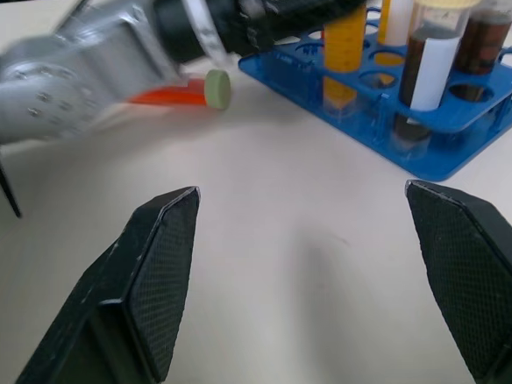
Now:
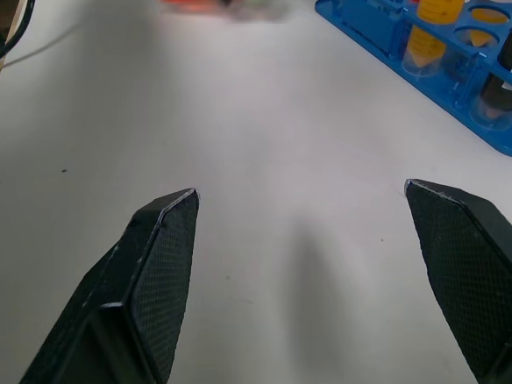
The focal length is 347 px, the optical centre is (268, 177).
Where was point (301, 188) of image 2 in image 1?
[240, 248]
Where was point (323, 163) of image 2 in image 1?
[260, 219]
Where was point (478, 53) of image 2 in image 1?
[381, 95]
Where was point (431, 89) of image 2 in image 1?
[352, 129]
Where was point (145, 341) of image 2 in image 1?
on the gripper
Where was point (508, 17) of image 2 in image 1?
[403, 58]
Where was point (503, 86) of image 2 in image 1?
[408, 121]
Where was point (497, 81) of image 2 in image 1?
[402, 117]
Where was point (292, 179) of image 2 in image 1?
[231, 241]
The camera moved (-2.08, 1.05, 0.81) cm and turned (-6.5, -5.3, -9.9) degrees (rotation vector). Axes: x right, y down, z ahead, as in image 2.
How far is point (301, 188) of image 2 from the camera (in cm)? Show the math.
Match in image 1: (240, 248)
Lens distortion: small
Corrected for the turn = (240, 248) rotated by (6.5, 5.3, 9.9) degrees = (264, 205)
Shift in x = 264 − 301 = -37 px
Pixels from centre = 264 − 268 = -4 px
Depth = (focal length × move right − pixels from centre × move ahead) ÷ shift = (347 × (-2.08) − (-4) × 0.81) ÷ (-37) = (-721.76 − (-3.24)) ÷ (-37) = -718.52 ÷ (-37) = 19.4 cm
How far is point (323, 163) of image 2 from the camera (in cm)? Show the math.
Match in image 1: (260, 219)
Lens distortion: small
Corrected for the turn = (260, 219) rotated by (6.5, 5.3, 9.9) degrees = (288, 180)
Shift in x = 288 − 323 = -35 px
Pixels from centre = 288 − 268 = 20 px
Depth = (focal length × move right − pixels from centre × move ahead) ÷ shift = (347 × (-2.08) − 20 × 0.81) ÷ (-35) = (-721.76 − 16.2) ÷ (-35) = -737.96 ÷ (-35) = 21.1 cm
